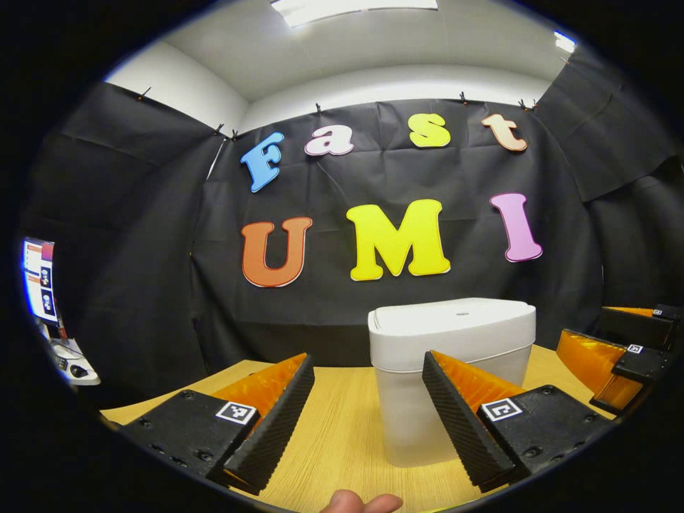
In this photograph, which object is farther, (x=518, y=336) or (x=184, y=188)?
(x=184, y=188)

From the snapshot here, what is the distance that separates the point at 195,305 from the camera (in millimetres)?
801

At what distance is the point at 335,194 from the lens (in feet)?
2.71

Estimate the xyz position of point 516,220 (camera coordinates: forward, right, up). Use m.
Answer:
(0.631, 0.617, 0.153)

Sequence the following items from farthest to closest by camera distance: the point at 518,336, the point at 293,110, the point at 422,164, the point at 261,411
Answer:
the point at 293,110 > the point at 422,164 > the point at 518,336 > the point at 261,411

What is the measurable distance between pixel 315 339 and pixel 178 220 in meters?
0.80

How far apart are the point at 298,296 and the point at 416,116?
3.357ft

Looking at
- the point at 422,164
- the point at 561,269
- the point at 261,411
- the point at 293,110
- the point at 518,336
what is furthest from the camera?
the point at 293,110

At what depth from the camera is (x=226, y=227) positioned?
0.88 meters

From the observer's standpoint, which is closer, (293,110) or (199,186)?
(199,186)

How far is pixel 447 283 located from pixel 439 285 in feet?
0.09

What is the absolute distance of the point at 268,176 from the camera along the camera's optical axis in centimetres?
90.4

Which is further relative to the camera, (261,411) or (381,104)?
(381,104)

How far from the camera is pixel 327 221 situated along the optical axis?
819 mm

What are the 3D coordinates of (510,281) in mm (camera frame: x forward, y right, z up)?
(624, 576, -95)

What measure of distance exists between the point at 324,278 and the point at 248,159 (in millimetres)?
753

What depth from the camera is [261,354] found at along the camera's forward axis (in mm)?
764

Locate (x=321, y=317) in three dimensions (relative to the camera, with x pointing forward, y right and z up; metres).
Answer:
(0.734, -0.071, -0.230)

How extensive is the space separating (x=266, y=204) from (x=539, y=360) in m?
1.15

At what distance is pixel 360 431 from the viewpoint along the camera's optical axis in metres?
0.30

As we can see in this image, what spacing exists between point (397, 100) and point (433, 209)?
0.76 m

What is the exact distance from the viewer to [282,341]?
74.8 centimetres

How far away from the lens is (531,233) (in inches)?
23.85
